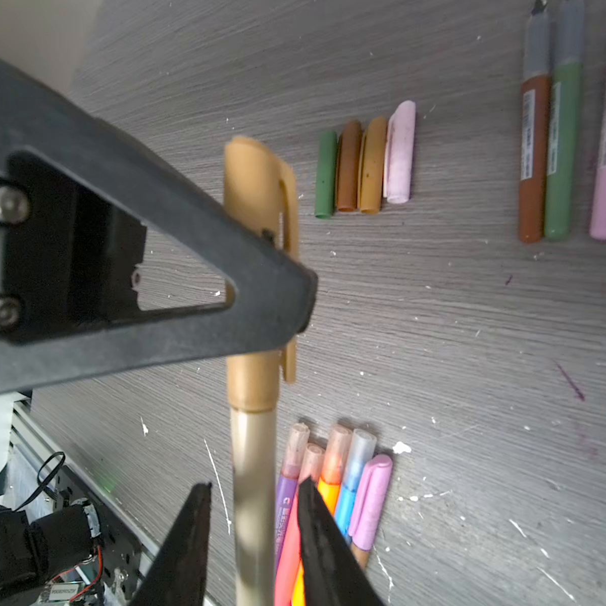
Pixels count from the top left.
For the jaws to point directly at the tan pen at (258, 178), the camera frame direction is up.
For the jaws to point directly at the brown pen at (535, 89), the camera frame direction is up.
Relative to the end effector, the lilac cap at (376, 474) falls on the right.
Relative to the end effector, the brown pen at (535, 89) falls on the right.
In the pointing direction, the distance still to close between the jaws and the tan pen at (258, 178) is 1.6 cm.
Along the tool axis, the brown pen at (535, 89) sits beyond the tool tip by 14.1 cm.
